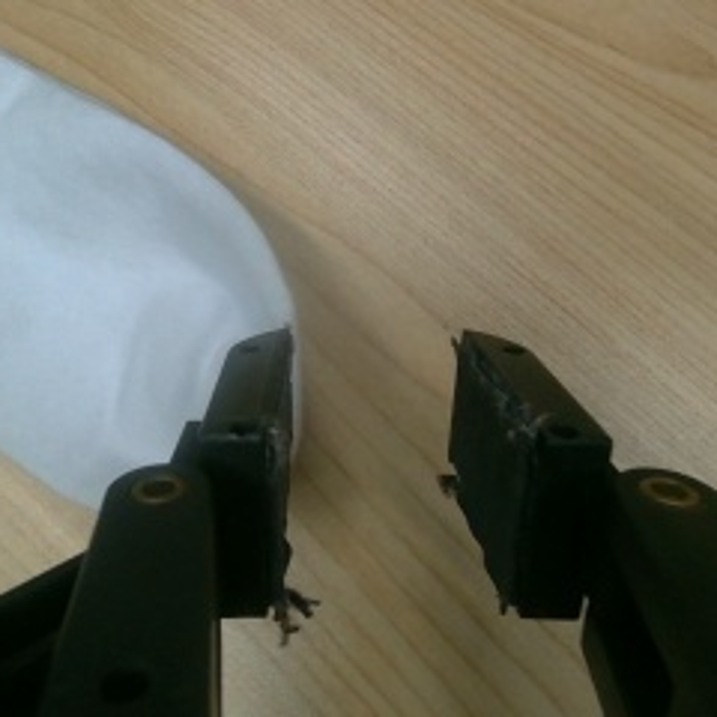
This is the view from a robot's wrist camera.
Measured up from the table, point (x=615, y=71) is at 0.0 centimeters.
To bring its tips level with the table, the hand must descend 4.0 centimeters.
